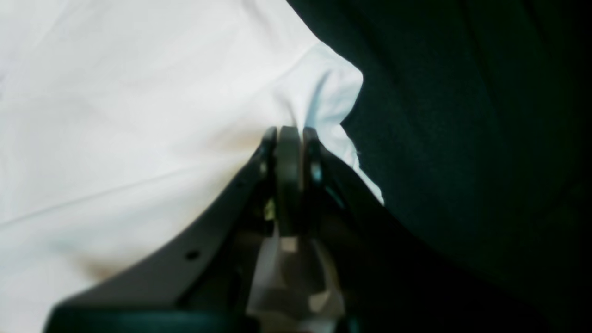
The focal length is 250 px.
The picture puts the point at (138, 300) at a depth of 4.5 cm.
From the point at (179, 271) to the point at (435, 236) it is 14.1 cm.
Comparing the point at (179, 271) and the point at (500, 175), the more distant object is the point at (500, 175).
